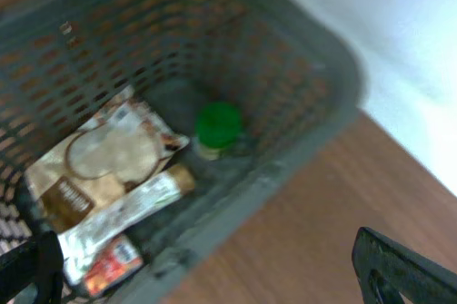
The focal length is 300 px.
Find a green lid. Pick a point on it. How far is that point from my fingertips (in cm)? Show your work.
Where the fingertips would meet: pixel (207, 245), depth ≈ 9.5 cm
Green lid: pixel (218, 128), depth ≈ 43.8 cm
Forward = object depth − fingertip depth = 43.8 − 9.5 = 34.3 cm
Right of the fingertips ≈ 1.3 cm
Down from the fingertips ≈ -5.3 cm
Total distance = √(forward² + right² + down²) = √(34.3² + 1.3² + (-5.3)²) = 34.7 cm
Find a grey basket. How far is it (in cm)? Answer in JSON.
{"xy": [202, 39], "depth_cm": 45.2}
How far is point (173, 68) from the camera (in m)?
0.52
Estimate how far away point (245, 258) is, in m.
0.48
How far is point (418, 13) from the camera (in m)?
0.44
